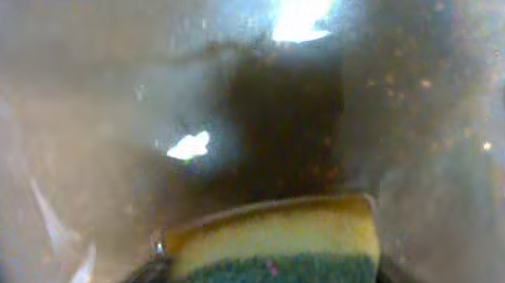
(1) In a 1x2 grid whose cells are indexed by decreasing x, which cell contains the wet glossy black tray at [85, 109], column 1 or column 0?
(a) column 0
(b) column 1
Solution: b
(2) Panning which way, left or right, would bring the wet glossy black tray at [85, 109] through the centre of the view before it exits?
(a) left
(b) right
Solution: a
